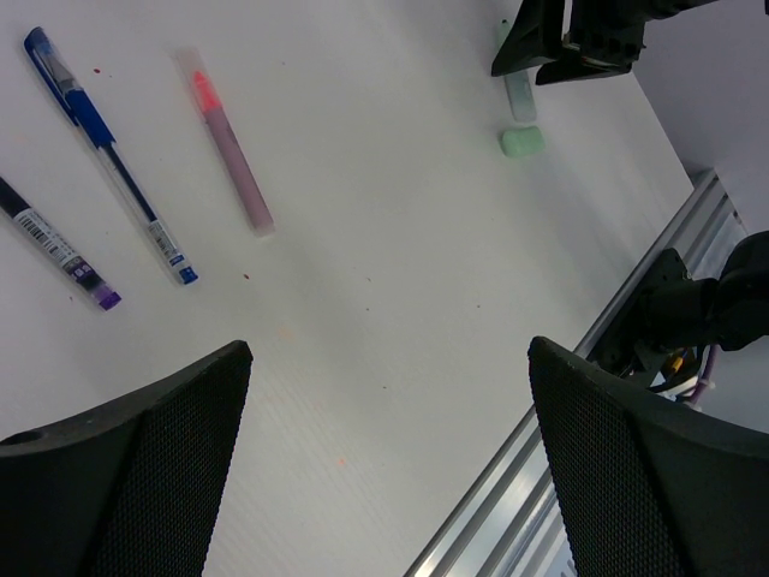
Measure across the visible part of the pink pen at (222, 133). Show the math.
Actual size ≈ 12.2 cm
Edges: (185, 49), (267, 234)
Size in the image = √((267 − 185)² + (234 − 49)²) = 202 px
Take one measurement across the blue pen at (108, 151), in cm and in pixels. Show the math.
Actual size ≈ 14.7 cm
Edges: (29, 33), (194, 280)
Size in the image = √((194 − 29)² + (280 − 33)²) = 297 px
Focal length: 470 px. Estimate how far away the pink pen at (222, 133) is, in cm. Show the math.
Depth = focal length × actual size / size in the image = 470 × 12.2 / 202 = 28.4 cm
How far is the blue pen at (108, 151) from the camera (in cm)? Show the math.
Depth = focal length × actual size / size in the image = 470 × 14.7 / 297 = 23.3 cm
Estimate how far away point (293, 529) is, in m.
0.262
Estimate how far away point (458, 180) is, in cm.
38.2
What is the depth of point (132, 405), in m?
0.093
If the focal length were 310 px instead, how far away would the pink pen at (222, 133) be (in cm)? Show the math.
Depth = focal length × actual size / size in the image = 310 × 12.2 / 202 = 18.7 cm
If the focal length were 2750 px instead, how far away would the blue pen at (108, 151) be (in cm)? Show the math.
Depth = focal length × actual size / size in the image = 2750 × 14.7 / 297 = 136.1 cm
